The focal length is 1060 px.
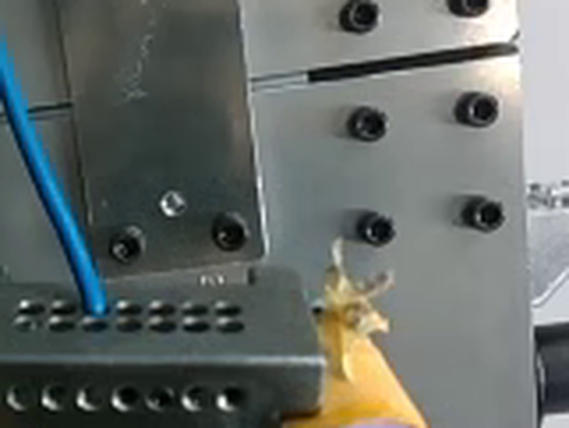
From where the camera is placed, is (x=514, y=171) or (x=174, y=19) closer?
(x=174, y=19)

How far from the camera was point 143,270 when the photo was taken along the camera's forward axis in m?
0.309

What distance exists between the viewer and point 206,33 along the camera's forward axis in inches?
11.79

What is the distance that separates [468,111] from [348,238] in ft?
0.159

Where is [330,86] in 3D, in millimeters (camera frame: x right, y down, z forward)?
(13, -36, 311)

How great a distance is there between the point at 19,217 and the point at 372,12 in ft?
0.382

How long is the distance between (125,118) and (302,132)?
0.168ft

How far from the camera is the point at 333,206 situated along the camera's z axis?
1.042ft

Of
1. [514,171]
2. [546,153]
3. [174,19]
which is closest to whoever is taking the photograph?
[174,19]

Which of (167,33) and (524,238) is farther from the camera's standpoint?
(524,238)

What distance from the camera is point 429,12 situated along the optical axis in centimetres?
31.1

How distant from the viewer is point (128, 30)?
297mm

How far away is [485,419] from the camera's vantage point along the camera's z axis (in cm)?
33.4

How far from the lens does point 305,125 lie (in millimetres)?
313

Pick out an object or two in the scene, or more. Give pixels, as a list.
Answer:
- grey connector [157, 344]
- blue cable [8, 86]

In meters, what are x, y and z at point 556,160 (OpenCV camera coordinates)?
(0.088, -0.017, 0.368)

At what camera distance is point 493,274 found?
326 mm

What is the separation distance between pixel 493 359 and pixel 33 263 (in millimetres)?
141
